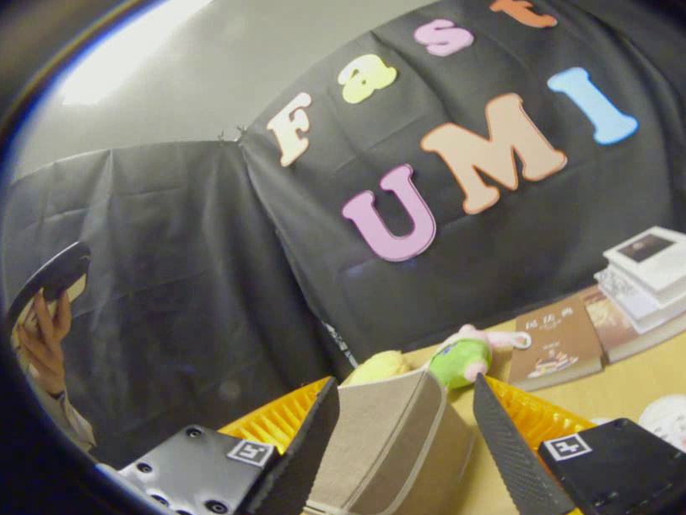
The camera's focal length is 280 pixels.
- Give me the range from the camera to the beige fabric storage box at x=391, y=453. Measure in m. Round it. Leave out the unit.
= 0.19
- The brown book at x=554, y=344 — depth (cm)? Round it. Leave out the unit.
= 37
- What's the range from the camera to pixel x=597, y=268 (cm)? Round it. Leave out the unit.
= 54
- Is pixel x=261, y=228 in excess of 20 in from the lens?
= yes
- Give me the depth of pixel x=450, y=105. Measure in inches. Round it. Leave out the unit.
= 29
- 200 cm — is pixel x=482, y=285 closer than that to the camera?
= yes
